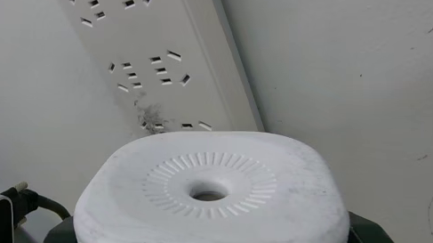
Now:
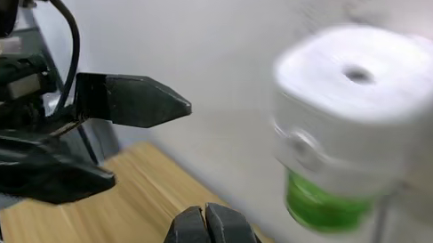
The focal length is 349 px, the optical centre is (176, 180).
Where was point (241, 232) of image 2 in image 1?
on the gripper
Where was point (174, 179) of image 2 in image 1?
out of view
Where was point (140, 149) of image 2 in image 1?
out of view
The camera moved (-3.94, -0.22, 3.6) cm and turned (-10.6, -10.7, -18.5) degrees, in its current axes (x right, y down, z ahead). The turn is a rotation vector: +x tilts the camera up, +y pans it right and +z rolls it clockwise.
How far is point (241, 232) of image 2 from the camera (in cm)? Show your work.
In image 1: it moves with the camera, so can't triangulate
Estimated depth: about 7.8 cm
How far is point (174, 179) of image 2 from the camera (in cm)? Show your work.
In image 1: out of view, so can't triangulate
Estimated depth: about 52.9 cm
